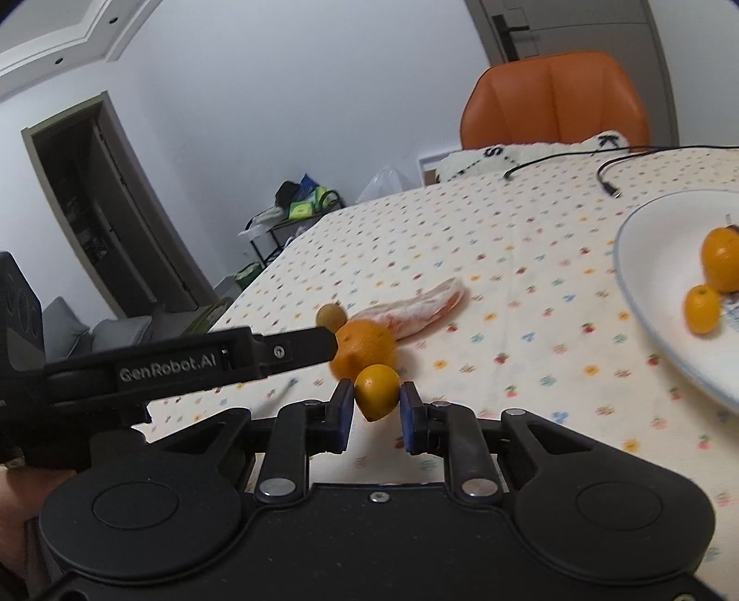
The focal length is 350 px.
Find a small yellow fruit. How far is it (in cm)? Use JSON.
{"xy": [378, 383], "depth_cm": 13.4}
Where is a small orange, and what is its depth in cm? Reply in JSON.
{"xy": [365, 343], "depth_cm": 18.7}
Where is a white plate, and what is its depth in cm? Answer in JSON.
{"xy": [660, 238], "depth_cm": 16.5}
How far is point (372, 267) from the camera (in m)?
0.34
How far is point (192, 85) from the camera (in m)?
1.65
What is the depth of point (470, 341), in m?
0.20
